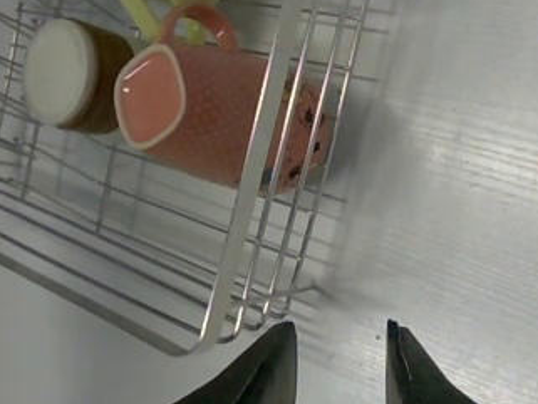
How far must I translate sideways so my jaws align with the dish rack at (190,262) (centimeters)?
The side offset from the fingertips to the dish rack works out to 12.5 centimetres left.

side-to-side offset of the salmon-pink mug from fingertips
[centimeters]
Lining my fingers up with the salmon-pink mug takes a sideways move of 8.1 centimetres left.

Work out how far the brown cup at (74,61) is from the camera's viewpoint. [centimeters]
Measured from the camera, the brown cup at (74,61) is 38.9 centimetres away.

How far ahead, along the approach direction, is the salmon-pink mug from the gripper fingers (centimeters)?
Moving straight along its axis, the tool tip reaches the level of the salmon-pink mug after 18.3 centimetres.

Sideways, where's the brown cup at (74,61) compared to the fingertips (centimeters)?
The lateral move that lines the hand up with the brown cup at (74,61) is 16.8 centimetres left.

